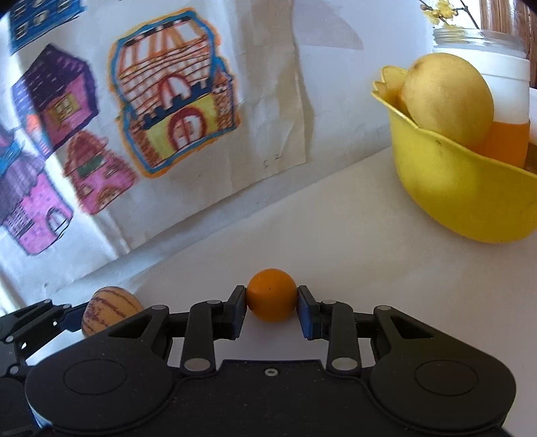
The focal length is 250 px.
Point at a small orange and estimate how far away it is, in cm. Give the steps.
Position in the image: (272, 295)
Endpoints: (272, 268), (272, 322)
Apparent span = 322 − 268 = 54 px
True span ≈ 3.0 cm
Distance from the camera = focal length × true span / apparent span = 250 × 3.0 / 54 = 13.9 cm
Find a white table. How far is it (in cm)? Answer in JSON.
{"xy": [336, 215], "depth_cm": 21.4}
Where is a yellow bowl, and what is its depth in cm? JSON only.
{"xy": [446, 188], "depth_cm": 13.8}
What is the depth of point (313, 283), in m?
0.176
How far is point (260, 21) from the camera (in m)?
0.128
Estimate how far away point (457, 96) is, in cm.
8.6
